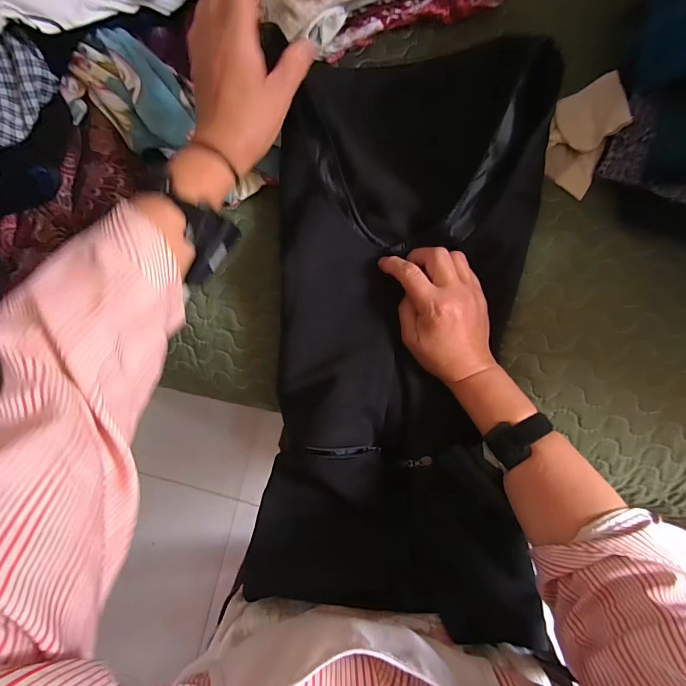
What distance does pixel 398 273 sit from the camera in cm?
38.8

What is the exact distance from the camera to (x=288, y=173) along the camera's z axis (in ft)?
1.286

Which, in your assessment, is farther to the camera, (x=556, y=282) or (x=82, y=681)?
(x=556, y=282)

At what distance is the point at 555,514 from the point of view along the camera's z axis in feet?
1.057

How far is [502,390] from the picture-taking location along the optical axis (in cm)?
37.6

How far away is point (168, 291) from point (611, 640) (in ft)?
1.248

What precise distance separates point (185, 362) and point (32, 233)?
20.2 centimetres

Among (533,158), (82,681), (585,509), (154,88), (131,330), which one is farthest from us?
(154,88)

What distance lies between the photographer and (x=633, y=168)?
0.368 m

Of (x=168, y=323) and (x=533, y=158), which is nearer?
(x=168, y=323)

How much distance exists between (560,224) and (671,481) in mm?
281

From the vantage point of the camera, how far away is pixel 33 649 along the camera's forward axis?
0.482 ft

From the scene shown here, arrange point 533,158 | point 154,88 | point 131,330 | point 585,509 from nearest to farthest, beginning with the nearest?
point 131,330 < point 585,509 < point 533,158 < point 154,88

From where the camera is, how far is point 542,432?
355mm

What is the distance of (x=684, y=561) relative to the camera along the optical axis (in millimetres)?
1377

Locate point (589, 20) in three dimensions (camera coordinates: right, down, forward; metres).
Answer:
(0.257, -0.335, 0.416)

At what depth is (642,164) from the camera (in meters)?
0.363

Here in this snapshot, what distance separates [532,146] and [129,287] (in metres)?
0.356

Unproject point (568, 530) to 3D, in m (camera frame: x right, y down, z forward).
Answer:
(0.176, 0.147, 0.313)

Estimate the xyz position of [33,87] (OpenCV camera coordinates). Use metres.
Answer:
(-0.298, -0.246, 0.385)

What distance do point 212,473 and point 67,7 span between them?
2.838 feet

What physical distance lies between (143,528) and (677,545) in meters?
1.703
